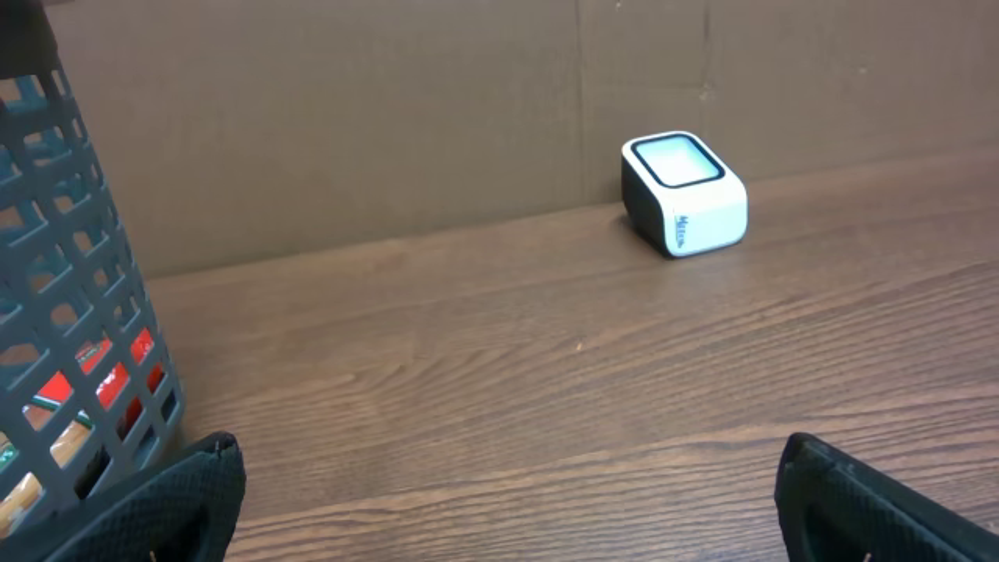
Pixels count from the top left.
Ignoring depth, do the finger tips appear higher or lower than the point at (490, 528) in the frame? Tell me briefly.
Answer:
The finger tips are higher in the frame.
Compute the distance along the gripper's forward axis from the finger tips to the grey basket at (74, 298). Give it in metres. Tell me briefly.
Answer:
Approximately 0.135 m.
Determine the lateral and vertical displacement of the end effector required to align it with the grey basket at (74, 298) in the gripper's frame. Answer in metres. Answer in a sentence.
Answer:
Move the gripper 0.199 m left and 0.038 m down.
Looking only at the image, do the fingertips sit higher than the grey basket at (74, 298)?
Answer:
No.
